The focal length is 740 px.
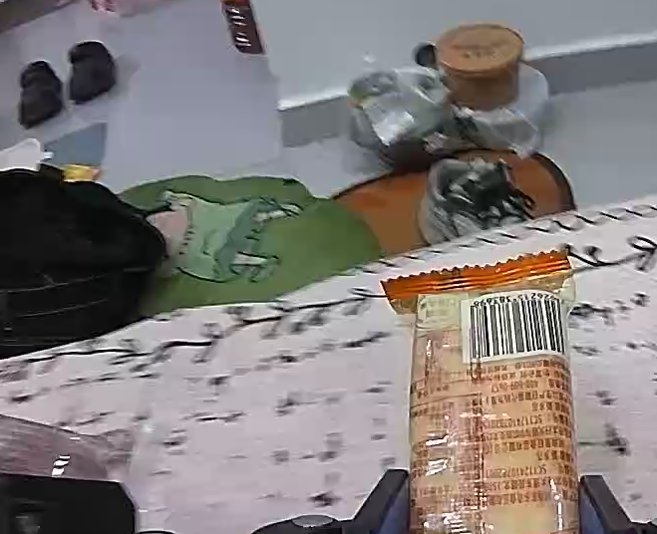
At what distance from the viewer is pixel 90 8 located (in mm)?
2359

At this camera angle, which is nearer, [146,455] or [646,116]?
[146,455]

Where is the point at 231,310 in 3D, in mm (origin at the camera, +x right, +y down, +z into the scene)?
(-43, 19, 328)

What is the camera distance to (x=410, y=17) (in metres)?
1.210

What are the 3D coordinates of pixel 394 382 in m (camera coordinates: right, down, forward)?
(0.023, 0.041, 0.265)

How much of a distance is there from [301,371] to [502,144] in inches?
35.60

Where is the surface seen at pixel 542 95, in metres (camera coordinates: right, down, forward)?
(0.329, -0.275, 1.119)

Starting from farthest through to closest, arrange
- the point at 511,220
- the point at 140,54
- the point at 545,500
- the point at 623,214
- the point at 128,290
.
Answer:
the point at 140,54 → the point at 128,290 → the point at 511,220 → the point at 623,214 → the point at 545,500

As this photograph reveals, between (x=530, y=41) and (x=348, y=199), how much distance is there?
0.432 m

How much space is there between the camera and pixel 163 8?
6.854 ft

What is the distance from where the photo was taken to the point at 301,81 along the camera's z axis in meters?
1.305

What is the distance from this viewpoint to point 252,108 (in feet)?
4.849

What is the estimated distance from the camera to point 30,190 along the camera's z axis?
3.468 feet

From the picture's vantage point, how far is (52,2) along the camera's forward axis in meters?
2.573

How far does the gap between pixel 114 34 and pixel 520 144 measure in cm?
141.6

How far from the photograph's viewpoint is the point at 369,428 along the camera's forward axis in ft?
0.839

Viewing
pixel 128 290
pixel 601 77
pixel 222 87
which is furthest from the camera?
pixel 222 87

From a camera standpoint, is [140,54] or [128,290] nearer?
[128,290]

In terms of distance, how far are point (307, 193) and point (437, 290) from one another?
104.2cm

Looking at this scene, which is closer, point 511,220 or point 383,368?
point 383,368

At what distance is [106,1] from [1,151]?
0.758 meters

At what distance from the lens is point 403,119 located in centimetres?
109.2

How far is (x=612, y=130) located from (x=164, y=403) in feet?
3.409
